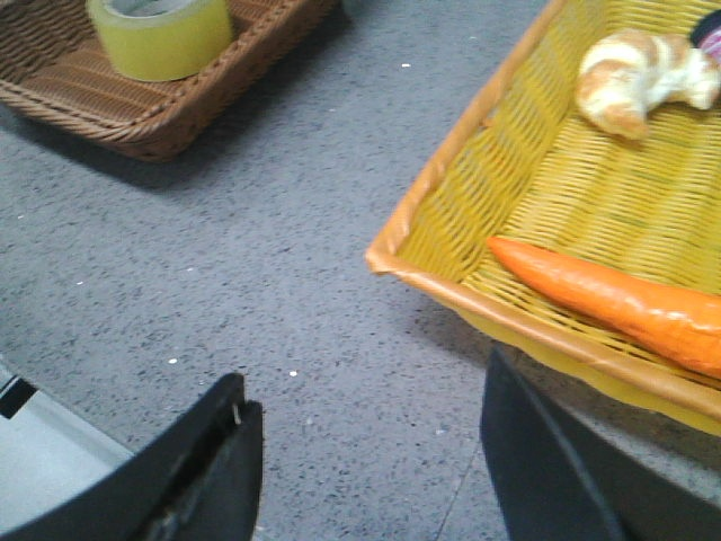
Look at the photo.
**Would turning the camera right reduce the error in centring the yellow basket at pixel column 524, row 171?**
Yes

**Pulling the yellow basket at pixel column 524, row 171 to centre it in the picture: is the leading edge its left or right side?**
Left

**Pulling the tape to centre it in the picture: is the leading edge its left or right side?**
Right

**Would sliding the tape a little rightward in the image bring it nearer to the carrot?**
Yes

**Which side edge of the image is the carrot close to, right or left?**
Right

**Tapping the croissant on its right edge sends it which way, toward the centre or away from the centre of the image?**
Toward the centre

